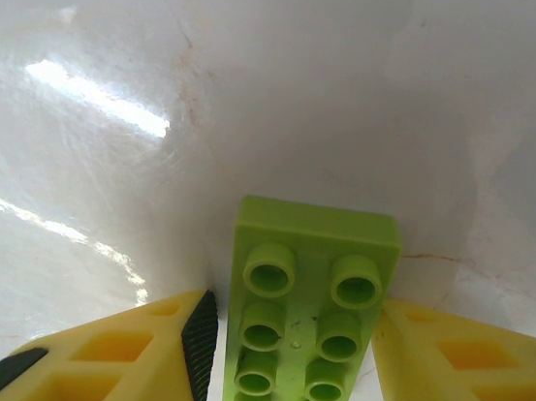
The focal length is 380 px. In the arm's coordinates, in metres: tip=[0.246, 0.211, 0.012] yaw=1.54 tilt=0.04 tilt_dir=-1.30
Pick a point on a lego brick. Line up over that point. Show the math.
Lego brick: at (308, 300)
Where the gripper would land: (297, 309)
Gap right in the picture ≈ 0.003 m
Gap up in the picture ≈ 0.013 m
Picture right, in the arm's axes = (cos(yaw), sin(yaw)) = (cos(1.54), sin(1.54)) = (0.031, 1.000)
Picture up, in the arm's axes = (-sin(yaw), cos(yaw)) = (-1.000, 0.031)
Move = gap right * picture right + gap up * picture up = 0.003 * (0.031, 1.000) + 0.013 * (-1.000, 0.031) = (-0.013, 0.003) m
Target = tip + move = (0.246, 0.211) + (-0.013, 0.003) = (0.233, 0.214) m
Distance to move = sqrt((-0.013)^2 + 0.003^2) = 0.013 m
Lined up before moving (within 0.02 m)? 0.013 < 0.02, so yes
